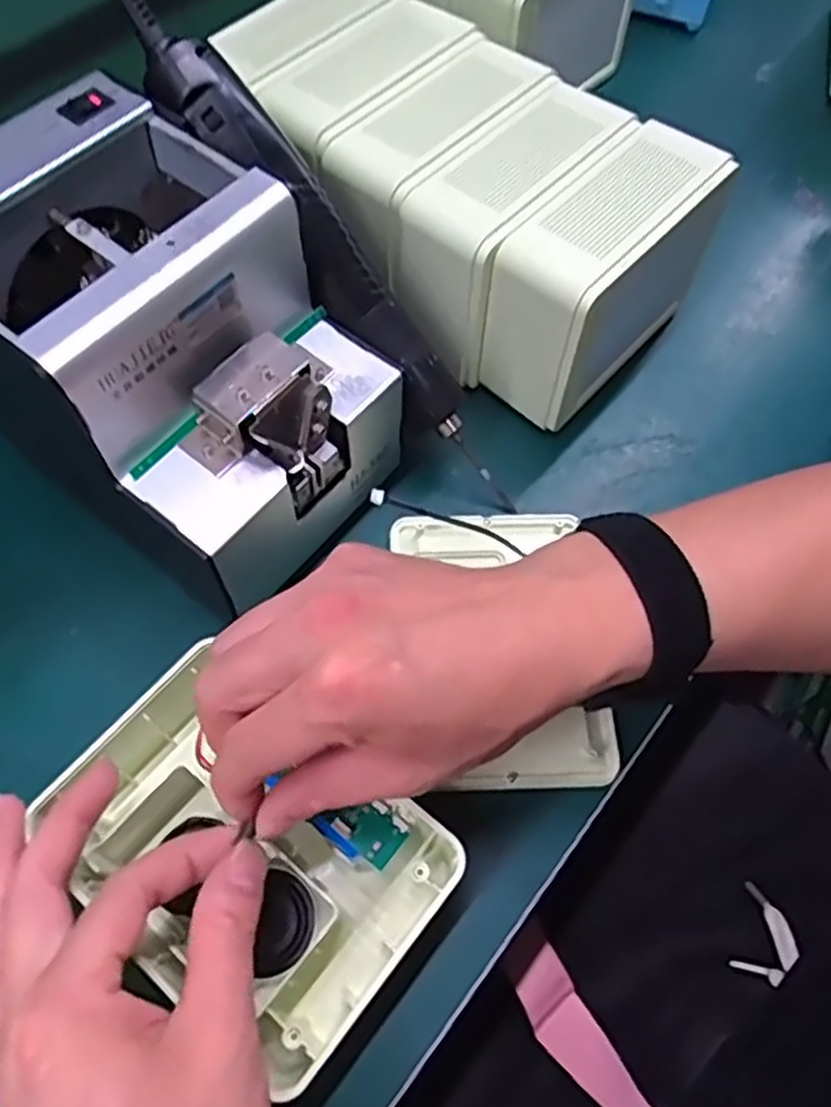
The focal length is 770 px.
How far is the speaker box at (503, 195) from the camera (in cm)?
41.8
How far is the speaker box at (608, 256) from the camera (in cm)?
41.8
